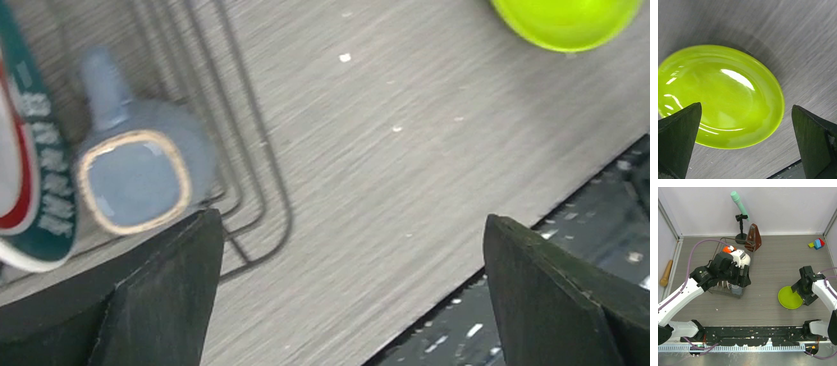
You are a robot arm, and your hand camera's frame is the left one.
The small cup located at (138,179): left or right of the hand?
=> Hmm, left.
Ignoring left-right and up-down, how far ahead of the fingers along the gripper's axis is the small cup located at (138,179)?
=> Close to 6.0cm.
